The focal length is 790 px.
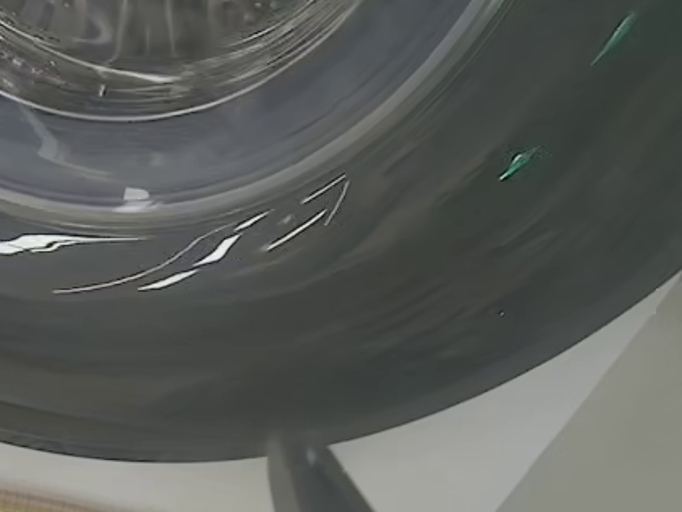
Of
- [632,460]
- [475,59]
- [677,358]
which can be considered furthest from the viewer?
[677,358]

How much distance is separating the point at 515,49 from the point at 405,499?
10.37 inches

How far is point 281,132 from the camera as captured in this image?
13.89 inches

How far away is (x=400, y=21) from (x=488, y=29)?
0.039m

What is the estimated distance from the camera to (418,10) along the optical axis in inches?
13.19

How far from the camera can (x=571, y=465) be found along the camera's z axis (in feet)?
2.856

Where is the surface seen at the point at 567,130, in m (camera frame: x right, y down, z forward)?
(0.076, -0.042, 0.311)

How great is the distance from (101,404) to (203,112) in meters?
0.137

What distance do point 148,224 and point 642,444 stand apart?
0.773 metres

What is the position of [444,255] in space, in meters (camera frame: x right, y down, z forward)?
(0.038, 0.001, 0.328)

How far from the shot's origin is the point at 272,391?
0.344 m

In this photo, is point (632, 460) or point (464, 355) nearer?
point (464, 355)

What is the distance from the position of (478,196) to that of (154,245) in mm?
125

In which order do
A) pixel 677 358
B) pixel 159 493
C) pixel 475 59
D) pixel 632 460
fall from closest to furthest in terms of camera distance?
pixel 475 59, pixel 159 493, pixel 632 460, pixel 677 358

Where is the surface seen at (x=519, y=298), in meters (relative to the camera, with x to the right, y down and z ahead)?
(0.067, 0.018, 0.333)

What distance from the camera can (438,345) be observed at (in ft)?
1.117

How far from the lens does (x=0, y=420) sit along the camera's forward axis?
1.122 feet

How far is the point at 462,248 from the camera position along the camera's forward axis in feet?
1.072

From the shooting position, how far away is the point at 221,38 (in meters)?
0.350

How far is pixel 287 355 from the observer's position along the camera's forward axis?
338 mm

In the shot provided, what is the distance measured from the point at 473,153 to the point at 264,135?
0.088 metres

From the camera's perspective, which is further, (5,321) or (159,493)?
(159,493)

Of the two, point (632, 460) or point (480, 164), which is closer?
point (480, 164)
